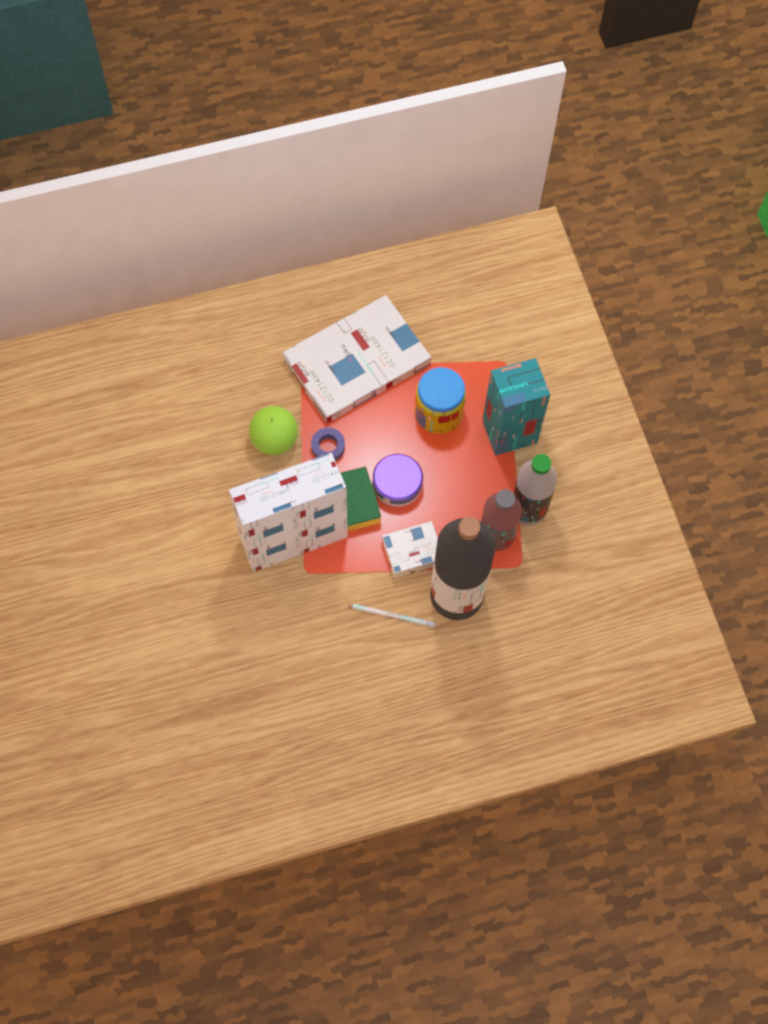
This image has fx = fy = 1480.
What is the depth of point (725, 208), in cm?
358.9
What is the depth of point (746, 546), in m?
3.27
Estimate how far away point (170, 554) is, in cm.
243.2
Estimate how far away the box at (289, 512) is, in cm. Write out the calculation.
True size ≈ 17.7 cm
Edge pixels: (238, 531), (345, 493)
Size in pixels = √((345 - 238)² + (531 - 493)²) = 114 px
Distance = focal length · true size / size in pixels = 1480 · 17.7 / 114 = 229.8 cm
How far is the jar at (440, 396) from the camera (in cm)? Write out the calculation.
True size ≈ 11.4 cm
Edge pixels: (440, 367), (440, 433)
Size in pixels = 433 - 367 = 66 px
Distance = focal length · true size / size in pixels = 1480 · 11.4 / 66 = 255.6 cm
